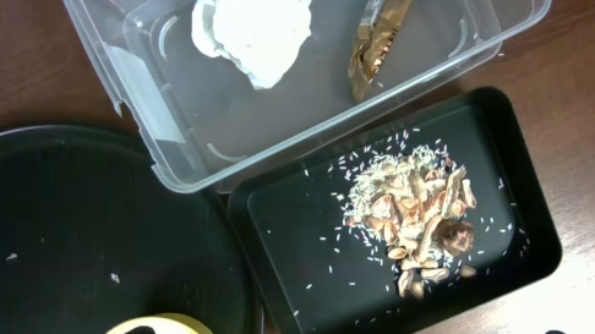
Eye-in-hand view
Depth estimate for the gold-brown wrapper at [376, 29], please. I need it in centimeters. 35.5
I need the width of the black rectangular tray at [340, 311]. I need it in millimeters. 193
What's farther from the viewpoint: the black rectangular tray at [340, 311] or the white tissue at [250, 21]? black rectangular tray
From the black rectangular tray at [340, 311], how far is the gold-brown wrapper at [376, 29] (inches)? 10.6
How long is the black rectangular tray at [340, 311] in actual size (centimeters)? 27.7
